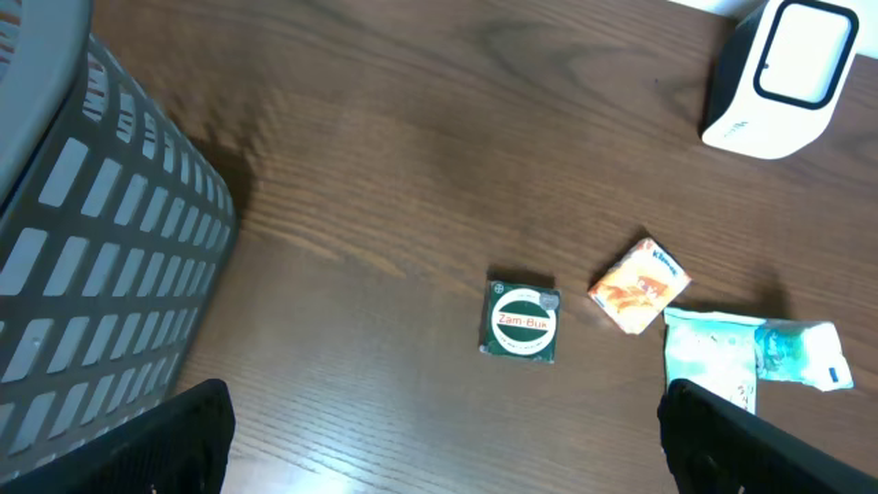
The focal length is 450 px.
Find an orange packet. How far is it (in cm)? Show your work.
Pixel: (645, 281)
Edges: (610, 316), (670, 256)
Size in the image = sqrt((670 - 610)**2 + (316 - 256)**2) = 85 px
Real size ~ 7.5 cm
Depth = focal length * real size / size in the image = 450 * 7.5 / 85 = 39.7 cm
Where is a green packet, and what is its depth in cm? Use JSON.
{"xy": [727, 349], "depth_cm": 38.5}
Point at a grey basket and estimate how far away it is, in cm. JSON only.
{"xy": [120, 225], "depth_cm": 21.6}
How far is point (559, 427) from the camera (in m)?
0.397
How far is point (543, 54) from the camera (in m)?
0.449
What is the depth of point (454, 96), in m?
0.437
